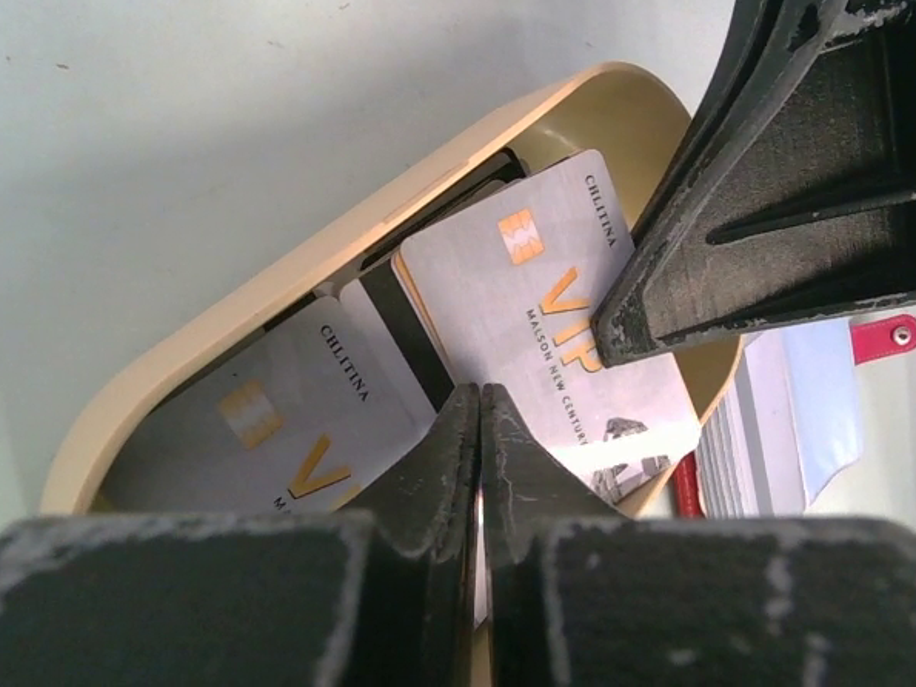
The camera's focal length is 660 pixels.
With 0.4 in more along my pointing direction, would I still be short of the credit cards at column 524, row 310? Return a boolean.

True

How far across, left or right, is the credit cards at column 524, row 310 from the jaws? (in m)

Right by 0.011 m

